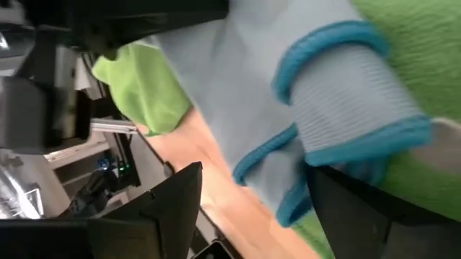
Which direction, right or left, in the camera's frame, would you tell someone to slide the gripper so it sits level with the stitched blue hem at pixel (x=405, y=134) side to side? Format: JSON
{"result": "right"}
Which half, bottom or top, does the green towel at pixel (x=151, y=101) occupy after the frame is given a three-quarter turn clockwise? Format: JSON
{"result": "bottom"}
